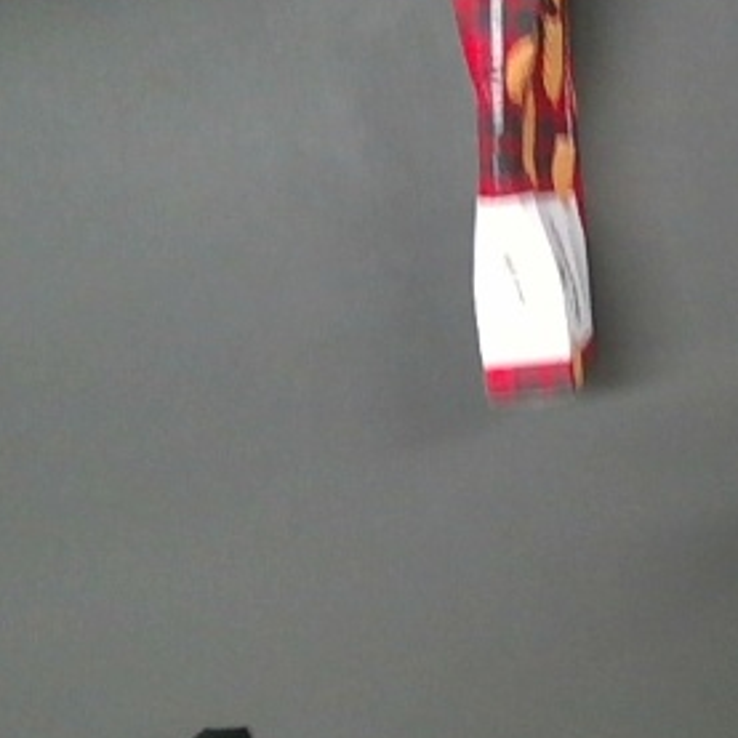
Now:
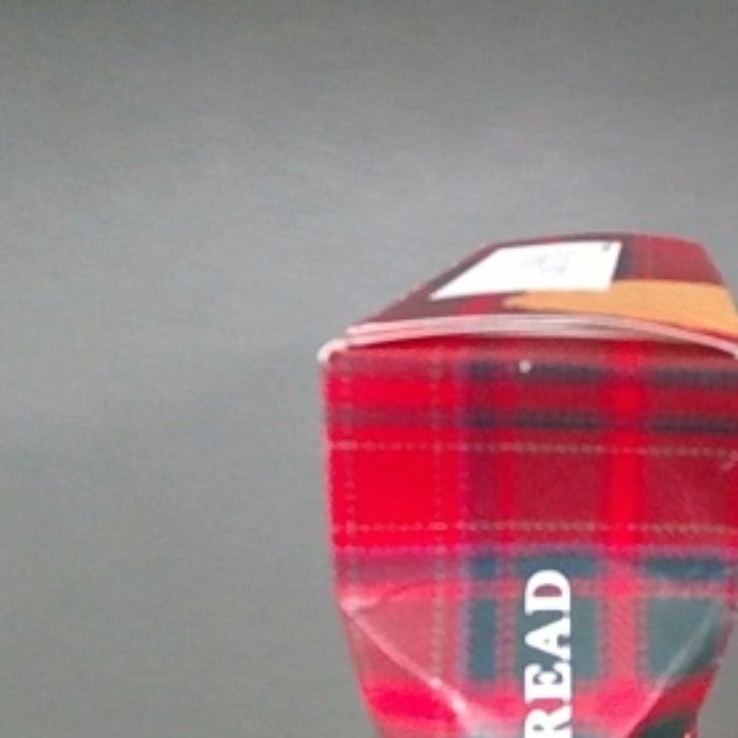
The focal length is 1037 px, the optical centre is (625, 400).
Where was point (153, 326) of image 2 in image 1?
[400, 7]
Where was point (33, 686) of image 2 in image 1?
[366, 299]
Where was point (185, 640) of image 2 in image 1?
[468, 235]
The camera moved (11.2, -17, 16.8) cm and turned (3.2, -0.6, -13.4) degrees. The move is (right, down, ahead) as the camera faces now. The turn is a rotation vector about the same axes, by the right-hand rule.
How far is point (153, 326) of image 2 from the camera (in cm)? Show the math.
Match in image 1: (400, 7)
Lens distortion: small
Without the rotation = (400, 7) rotated by (-3.2, 0.6, 13.4) degrees = (504, 33)
Parallax in x = 504 - 153 = 351 px
Pixels from centre = 504 - 625 = -121 px
Depth = (focal length · move right - pixels from centre · move ahead) / parallax = (1037 · 11.2 - (-121) · 16.8) / 351 = (11614.4 - (-2032.8)) / 351 = 13647.2 / 351 = 38.9 cm
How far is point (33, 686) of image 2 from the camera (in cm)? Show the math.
Match in image 1: (366, 299)
Lens distortion: small
Without the rotation = (366, 299) rotated by (-3.2, 0.6, 13.4) degrees = (402, 301)
Parallax in y = 301 - 686 = -385 px
Pixels from centre = 301 - 400 = -99 px
Depth = (focal length · move down - pixels from centre · move ahead) / parallax = (1037 · (-17) - (-99) · 16.8) / (-385) = (-17629 - (-1663.2)) / (-385) = -15965.8 / (-385) = 41.5 cm
